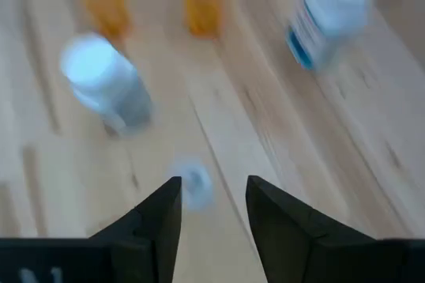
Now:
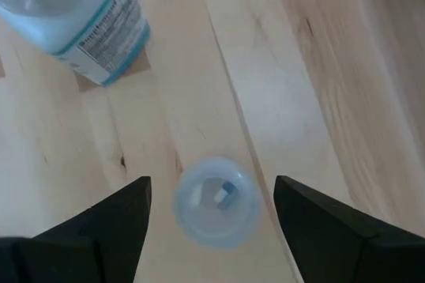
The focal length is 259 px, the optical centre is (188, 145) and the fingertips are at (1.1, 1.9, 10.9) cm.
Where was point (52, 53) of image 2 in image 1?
[101, 112]
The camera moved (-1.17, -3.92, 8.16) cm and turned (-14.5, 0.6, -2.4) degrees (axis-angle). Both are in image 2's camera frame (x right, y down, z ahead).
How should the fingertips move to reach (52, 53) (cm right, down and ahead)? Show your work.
In image 1: (101, 112)
Lens distortion: small
Corrected for the turn = (101, 112) rotated by (14.5, -0.6, 2.4) degrees = (95, 37)
Shift in x = 95 - 52 = 43 px
Pixels from centre = 95 - 188 = -93 px
Depth = (focal length * move right - pixels from centre * move ahead) / shift = (259 * (-1.17) - (-93) * 8.16) / 43 = (-303.03 - (-758.88)) / 43 = 455.85 / 43 = 10.6 cm
Right of the camera = (x - centre x) * depth / focal length = (52 - 188) * 10.6 / 259 = -5.6 cm
Down from the camera = (y - centre y) * depth / focal length = (53 - 145) * 10.6 / 259 = -3.8 cm
From the fingertips = (right, down, depth) - fingertips = (-5.6, -3.8, 10.6) - (1.1, 1.9, 10.9) = (-6.7, -5.7, -0.3) cm
If I closed now, would that point be between the fingertips? no
